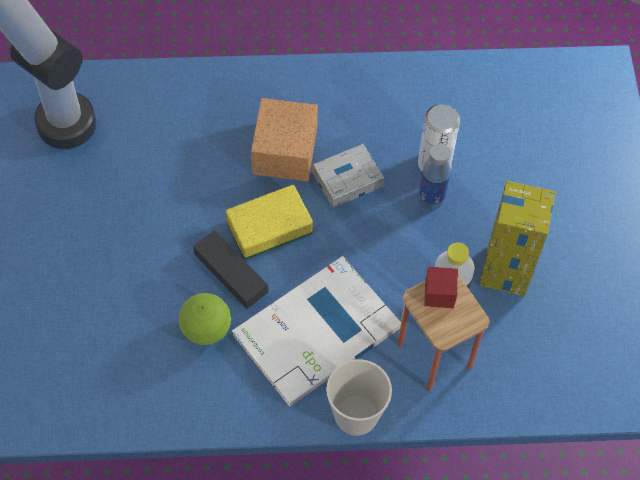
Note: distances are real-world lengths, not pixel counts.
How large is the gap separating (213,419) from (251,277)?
221mm

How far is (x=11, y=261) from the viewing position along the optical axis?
6.129 ft

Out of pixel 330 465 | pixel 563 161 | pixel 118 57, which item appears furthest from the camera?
pixel 118 57

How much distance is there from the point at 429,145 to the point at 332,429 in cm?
45.9

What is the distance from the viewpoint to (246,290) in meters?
1.82

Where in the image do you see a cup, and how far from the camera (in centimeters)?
(358, 395), 176.8 centimeters

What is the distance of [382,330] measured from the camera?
1806mm

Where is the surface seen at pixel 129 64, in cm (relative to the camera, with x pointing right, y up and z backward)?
(-31.8, 29.3, -204.9)

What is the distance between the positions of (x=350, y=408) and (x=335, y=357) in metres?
0.08

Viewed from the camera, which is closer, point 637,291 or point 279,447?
point 279,447

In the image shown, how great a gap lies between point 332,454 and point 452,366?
66.8 centimetres

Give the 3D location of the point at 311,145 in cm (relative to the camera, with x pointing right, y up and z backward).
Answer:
(-1.3, 14.7, -190.8)

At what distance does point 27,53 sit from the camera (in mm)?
1755

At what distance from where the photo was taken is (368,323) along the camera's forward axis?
181.1 centimetres

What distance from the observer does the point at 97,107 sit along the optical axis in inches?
78.98

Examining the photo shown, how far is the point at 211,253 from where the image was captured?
1.85 m

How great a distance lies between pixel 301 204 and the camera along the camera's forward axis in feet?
6.17

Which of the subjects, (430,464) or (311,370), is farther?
(430,464)
